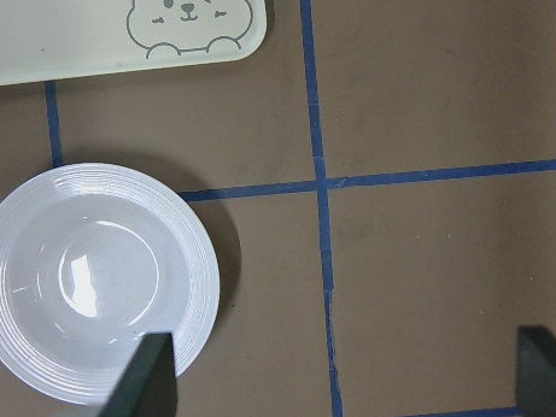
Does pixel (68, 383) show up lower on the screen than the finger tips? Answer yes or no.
yes
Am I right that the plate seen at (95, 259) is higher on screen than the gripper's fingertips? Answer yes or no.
yes
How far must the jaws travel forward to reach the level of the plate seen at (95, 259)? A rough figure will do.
approx. 0.36 metres
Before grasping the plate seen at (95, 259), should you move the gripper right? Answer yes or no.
no
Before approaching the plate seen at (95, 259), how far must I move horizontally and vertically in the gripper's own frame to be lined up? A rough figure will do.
left: 0.21 metres / down: 0.10 metres
